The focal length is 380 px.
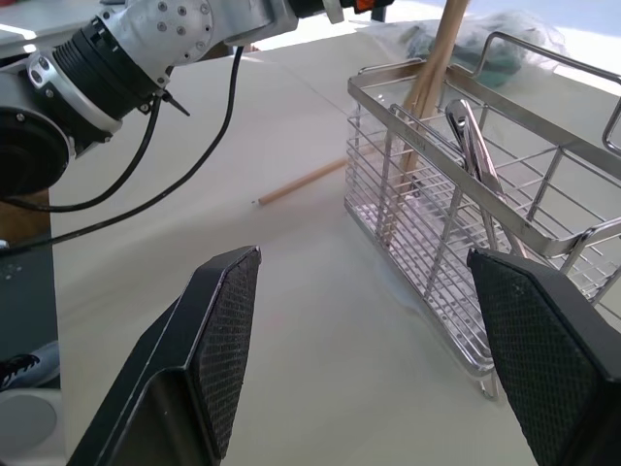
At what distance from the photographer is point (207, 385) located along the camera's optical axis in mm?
63

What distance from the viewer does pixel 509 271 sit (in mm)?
81

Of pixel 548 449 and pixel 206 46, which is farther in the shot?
pixel 206 46

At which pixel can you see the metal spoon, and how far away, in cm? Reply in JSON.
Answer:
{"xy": [474, 145], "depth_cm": 19.9}

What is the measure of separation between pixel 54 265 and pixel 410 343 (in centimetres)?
31.5

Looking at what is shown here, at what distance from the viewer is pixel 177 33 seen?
24.6 centimetres

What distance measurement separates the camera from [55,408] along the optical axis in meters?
0.40

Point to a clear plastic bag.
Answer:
[466, 40]

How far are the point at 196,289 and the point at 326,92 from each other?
1.908 feet

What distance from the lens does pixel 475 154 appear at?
0.657ft

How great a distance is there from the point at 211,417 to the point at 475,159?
187 millimetres

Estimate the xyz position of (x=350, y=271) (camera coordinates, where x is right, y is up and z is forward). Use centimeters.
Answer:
(3.9, -3.3, 33.2)

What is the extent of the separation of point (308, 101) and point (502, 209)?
44.7 cm

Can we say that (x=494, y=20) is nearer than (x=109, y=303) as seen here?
No

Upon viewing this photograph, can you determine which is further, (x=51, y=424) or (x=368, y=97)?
(x=51, y=424)

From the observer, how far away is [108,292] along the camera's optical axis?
322 millimetres

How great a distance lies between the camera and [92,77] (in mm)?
248

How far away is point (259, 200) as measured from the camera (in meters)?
0.40

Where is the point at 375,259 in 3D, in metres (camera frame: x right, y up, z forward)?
(0.062, -0.024, 0.341)
